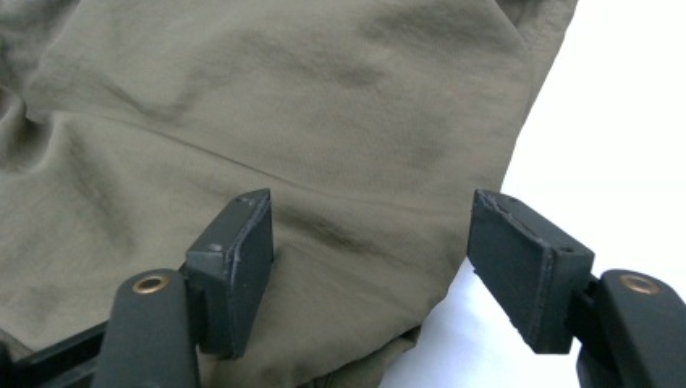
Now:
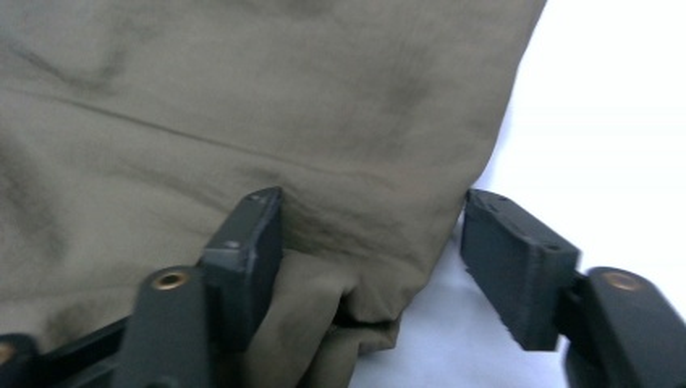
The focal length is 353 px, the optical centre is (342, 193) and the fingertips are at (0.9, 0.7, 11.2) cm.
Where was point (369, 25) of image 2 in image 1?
[403, 98]
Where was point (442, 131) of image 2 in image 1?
[455, 183]
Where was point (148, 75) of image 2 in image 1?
[214, 114]
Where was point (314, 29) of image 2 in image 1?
[359, 96]
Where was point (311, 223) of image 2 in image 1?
[345, 243]
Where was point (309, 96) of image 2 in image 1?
[350, 147]
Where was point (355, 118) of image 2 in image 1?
[385, 168]
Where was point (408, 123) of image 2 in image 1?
[427, 176]
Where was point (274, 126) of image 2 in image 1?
[319, 167]
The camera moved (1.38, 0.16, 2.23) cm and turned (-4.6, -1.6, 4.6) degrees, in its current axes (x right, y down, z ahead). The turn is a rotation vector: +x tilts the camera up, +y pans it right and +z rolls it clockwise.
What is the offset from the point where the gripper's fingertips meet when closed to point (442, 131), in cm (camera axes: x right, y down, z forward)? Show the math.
Match in image 1: (455, 183)
Lens distortion: small
Without the rotation = (455, 183) rotated by (4.6, 1.6, -4.6) degrees = (464, 145)
Parallax in x = 464 − 442 = 22 px
Pixels from centre = 464 − 342 = 122 px
Depth = (focal length × move right − pixels from centre × move ahead) / parallax = (353 × 1.38 − 122 × 2.23) / 22 = (487.14 − 272.06) / 22 = 215.08 / 22 = 9.8 cm
Right of the camera = (x − centre x) × depth / focal length = (442 − 342) × 9.8 / 353 = 2.8 cm
Down from the camera = (y − centre y) × depth / focal length = (131 − 193) × 9.8 / 353 = -1.7 cm
From the fingertips = (right, down, depth) − fingertips = (2.8, -1.7, 9.8) − (0.9, 0.7, 11.2) = (1.9, -2.4, -1.4) cm
Between the fingers? no
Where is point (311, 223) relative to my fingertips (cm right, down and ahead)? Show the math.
Match in image 1: (345, 243)
Lens distortion: small
Without the rotation = (345, 243) rotated by (4.6, 1.6, -4.6) degrees = (358, 214)
Parallax in x = 358 − 311 = 47 px
Pixels from centre = 358 − 342 = 16 px
Depth = (focal length × move right − pixels from centre × move ahead) / parallax = (353 × 1.38 − 16 × 2.23) / 47 = (487.14 − 35.68) / 47 = 451.46 / 47 = 9.6 cm
Right of the camera = (x − centre x) × depth / focal length = (311 − 342) × 9.6 / 353 = -0.8 cm
Down from the camera = (y − centre y) × depth / focal length = (223 − 193) × 9.6 / 353 = 0.8 cm
From the fingertips = (right, down, depth) − fingertips = (-0.8, 0.8, 9.6) − (0.9, 0.7, 11.2) = (-1.7, 0.1, -1.6) cm
Between the fingers? yes
